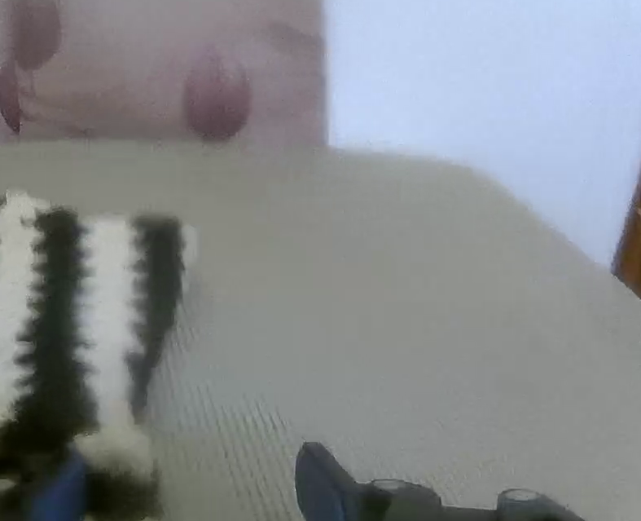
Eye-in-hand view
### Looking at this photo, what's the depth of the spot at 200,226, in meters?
0.325m.

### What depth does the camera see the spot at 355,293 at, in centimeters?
28.4cm.

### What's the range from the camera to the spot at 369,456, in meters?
0.183m.

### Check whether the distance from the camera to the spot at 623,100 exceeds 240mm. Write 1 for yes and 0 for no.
1

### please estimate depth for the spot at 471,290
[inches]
12.0in.

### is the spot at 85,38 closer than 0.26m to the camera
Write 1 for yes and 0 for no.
0

